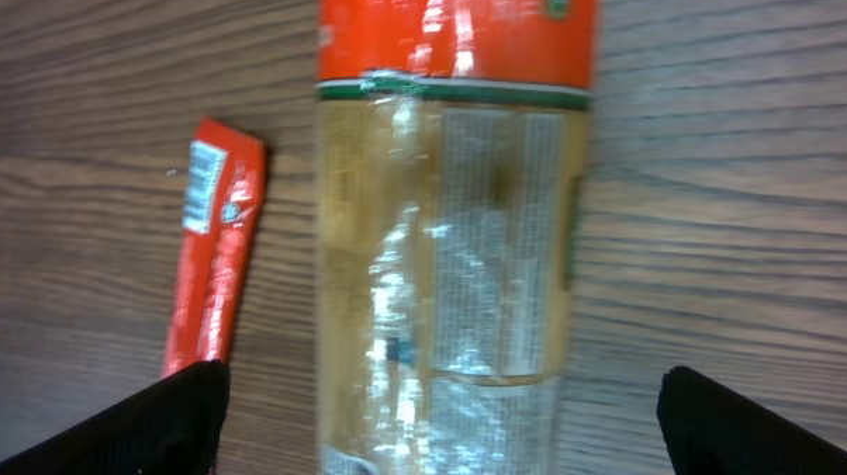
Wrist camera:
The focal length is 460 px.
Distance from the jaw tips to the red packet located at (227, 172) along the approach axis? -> about 8.8 centimetres
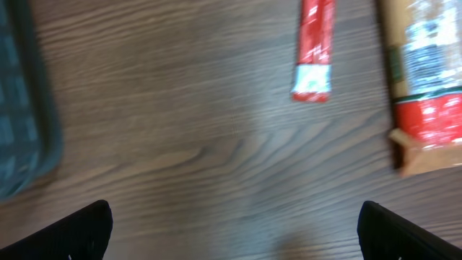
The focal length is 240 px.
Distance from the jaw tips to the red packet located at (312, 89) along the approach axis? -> about 14.5 centimetres
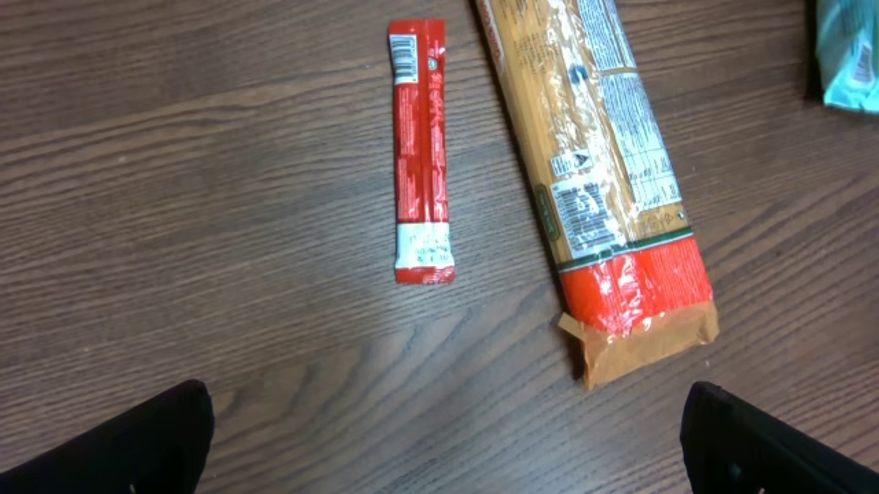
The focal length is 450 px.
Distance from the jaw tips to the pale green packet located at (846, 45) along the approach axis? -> about 25.5 centimetres
